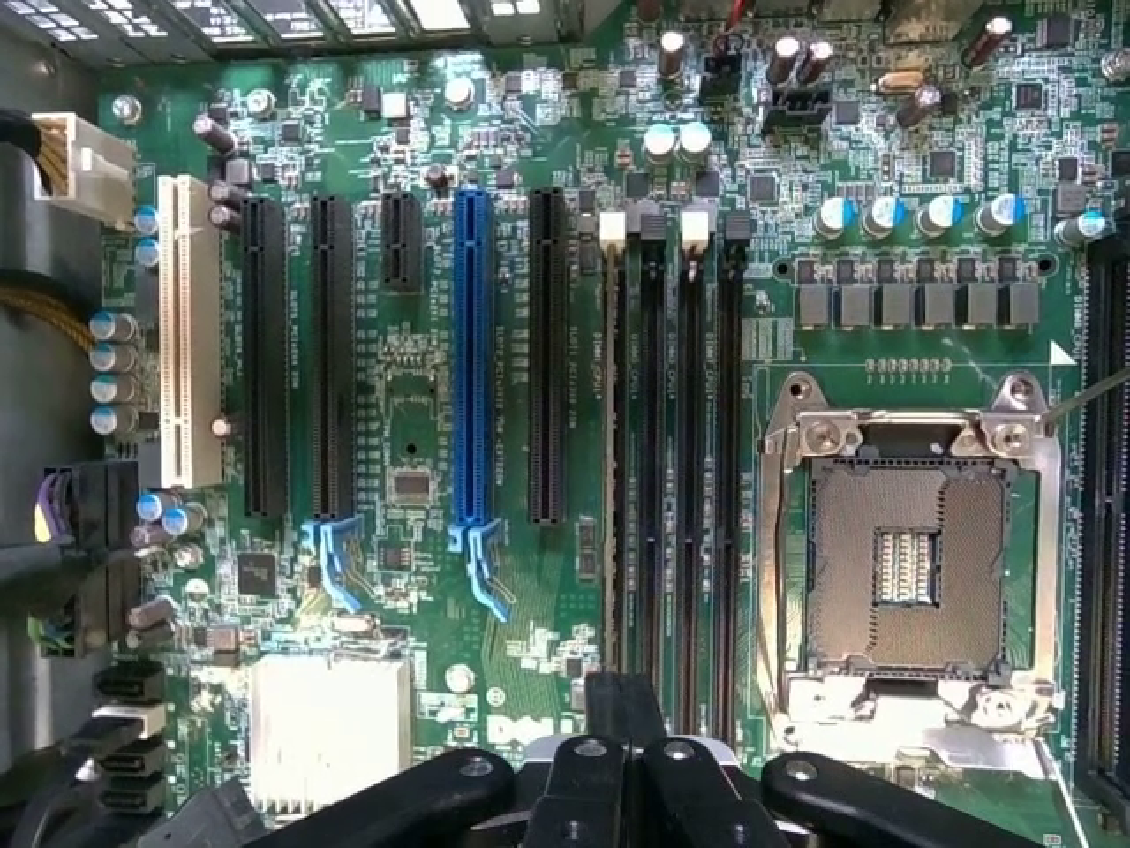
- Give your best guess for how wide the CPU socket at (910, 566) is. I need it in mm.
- Approximately 79 mm.
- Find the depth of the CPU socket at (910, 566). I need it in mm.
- Roughly 185 mm.
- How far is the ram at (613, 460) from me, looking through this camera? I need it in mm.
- The ram at (613, 460) sits about 172 mm away.
